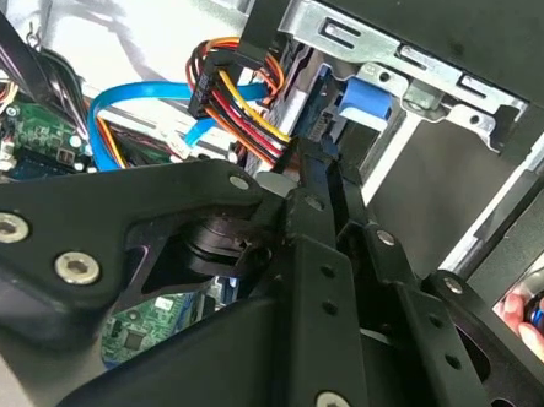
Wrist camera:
**Question:** What distance is the spot at column 367, row 3 from the camera at?
**Answer:** 13.3 cm.

**Question:** What distance is the spot at column 432, row 390 from the camera at?
**Answer:** 7.6 cm.

**Question:** What distance is the spot at column 457, row 347 from the camera at?
**Answer:** 8.7 cm.

